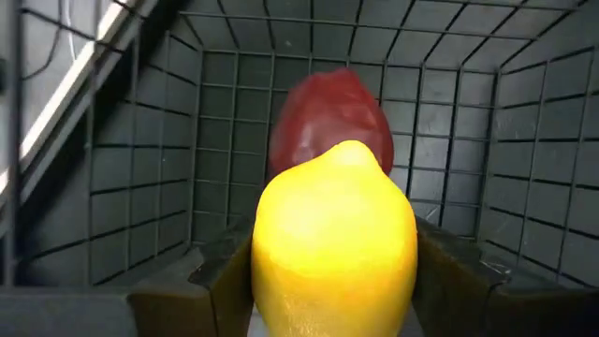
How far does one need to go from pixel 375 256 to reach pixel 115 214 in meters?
0.251

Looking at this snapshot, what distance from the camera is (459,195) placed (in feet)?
0.778

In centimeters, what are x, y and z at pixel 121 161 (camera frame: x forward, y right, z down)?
(24.9, -15.0, -0.8)

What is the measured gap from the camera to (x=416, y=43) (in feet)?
0.754

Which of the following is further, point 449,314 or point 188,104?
point 188,104

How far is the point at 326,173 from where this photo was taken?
0.086 m

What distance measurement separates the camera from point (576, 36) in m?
0.224

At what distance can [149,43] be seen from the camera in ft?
0.773

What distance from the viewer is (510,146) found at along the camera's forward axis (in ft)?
0.762

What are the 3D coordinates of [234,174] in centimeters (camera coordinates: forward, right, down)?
(24.6, -5.5, 0.2)

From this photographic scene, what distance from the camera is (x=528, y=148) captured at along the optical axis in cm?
23.2

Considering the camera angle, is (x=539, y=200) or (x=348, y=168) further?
(x=539, y=200)

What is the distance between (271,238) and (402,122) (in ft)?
0.615

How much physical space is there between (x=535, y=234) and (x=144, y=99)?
329 millimetres

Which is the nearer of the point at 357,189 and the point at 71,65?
the point at 357,189

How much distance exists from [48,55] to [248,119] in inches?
6.71

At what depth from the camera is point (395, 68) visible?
0.233 meters

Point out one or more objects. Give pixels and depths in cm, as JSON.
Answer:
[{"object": "red apple", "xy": [327, 111], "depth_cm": 16.7}, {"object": "yellow lemon", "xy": [334, 238], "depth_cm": 7.4}]
